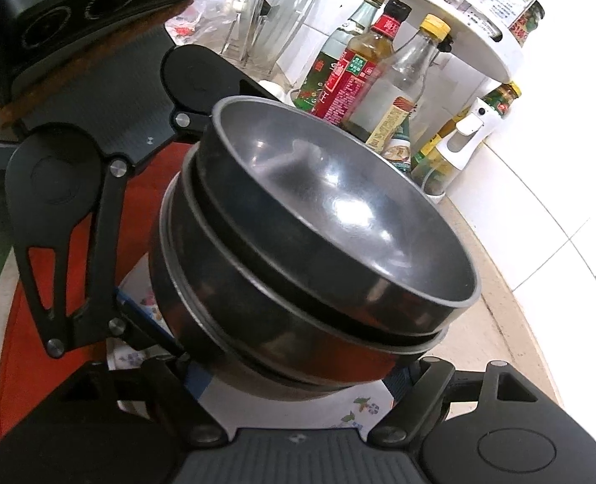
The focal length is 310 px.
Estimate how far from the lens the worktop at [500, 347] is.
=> 33 cm.
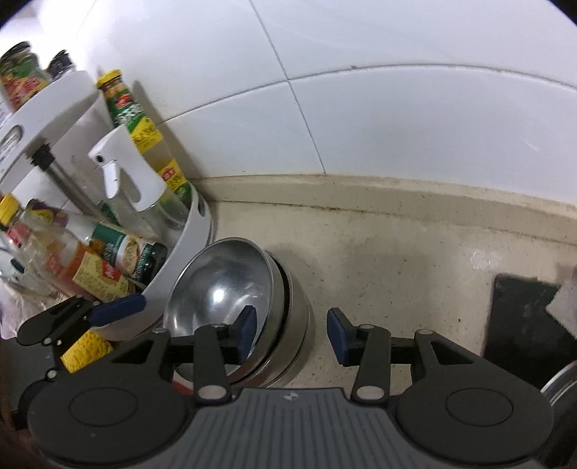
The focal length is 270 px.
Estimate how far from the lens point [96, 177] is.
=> 30 cm.
